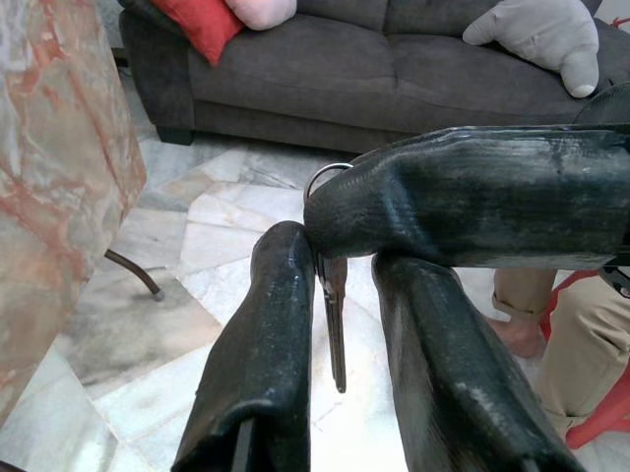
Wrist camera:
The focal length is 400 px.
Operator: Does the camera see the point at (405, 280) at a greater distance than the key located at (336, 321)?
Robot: No.
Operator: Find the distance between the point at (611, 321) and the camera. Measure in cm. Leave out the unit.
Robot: 59
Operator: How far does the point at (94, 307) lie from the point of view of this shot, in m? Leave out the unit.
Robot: 0.96
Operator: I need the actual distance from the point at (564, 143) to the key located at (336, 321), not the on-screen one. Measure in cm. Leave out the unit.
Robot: 8
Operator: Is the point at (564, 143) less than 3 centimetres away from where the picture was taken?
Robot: No.
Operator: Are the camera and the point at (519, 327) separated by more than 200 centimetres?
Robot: No.
